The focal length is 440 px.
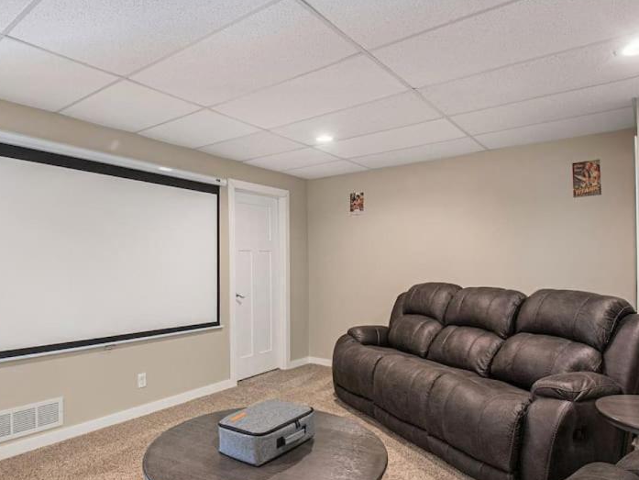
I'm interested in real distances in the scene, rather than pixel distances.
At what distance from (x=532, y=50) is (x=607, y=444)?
6.76 feet

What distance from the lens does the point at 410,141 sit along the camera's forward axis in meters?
4.06

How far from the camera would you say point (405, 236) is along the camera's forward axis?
4.94m

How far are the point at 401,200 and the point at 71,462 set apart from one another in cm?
387

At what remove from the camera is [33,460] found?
264 centimetres

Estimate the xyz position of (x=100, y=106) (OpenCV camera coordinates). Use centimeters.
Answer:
(-151, -91, 296)

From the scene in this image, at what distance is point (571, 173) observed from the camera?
407 centimetres

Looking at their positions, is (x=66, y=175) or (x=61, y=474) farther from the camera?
(x=66, y=175)

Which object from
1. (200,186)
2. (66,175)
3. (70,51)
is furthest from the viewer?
(200,186)

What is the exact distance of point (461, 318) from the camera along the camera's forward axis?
3756 millimetres

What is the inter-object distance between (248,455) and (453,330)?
2.48 m

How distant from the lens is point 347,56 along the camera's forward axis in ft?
7.79

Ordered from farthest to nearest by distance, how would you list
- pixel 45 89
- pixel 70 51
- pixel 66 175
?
pixel 66 175 > pixel 45 89 > pixel 70 51

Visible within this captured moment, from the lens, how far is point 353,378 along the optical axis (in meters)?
3.66

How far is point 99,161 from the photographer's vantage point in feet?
10.9

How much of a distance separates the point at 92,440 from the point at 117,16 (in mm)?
2739

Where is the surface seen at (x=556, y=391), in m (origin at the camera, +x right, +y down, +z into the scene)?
(1.22, 0.79, 2.40)

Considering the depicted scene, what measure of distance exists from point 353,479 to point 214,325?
9.55 ft

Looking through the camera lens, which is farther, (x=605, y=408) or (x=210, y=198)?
(x=210, y=198)

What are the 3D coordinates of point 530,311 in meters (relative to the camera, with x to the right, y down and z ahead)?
(1.49, 0.52, 3.30)

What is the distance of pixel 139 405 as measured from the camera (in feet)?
11.5

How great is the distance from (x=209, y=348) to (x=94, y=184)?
185cm

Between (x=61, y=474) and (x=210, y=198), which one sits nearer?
(x=61, y=474)
